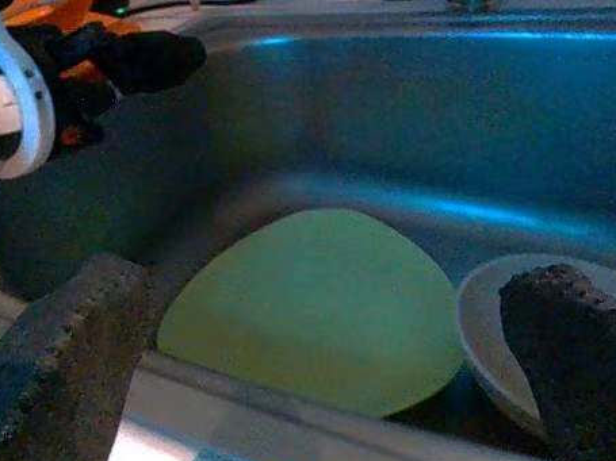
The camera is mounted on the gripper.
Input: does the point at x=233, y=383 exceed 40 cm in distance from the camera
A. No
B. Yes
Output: A.
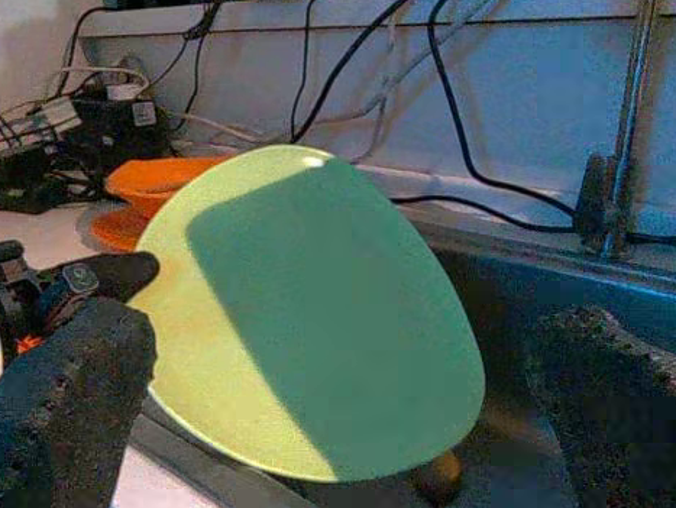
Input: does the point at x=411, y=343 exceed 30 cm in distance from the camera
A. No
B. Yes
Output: B.
